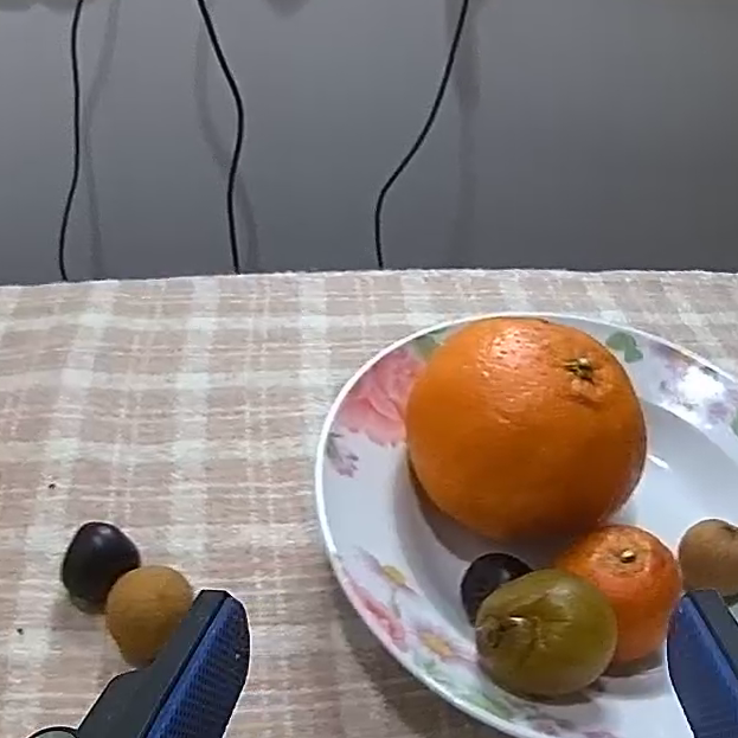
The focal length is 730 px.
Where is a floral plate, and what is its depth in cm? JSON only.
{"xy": [397, 556], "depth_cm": 20.0}
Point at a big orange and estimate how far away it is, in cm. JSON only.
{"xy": [521, 411], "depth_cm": 19.6}
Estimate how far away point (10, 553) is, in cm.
19.6
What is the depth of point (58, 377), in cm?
25.5
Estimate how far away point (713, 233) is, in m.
0.610
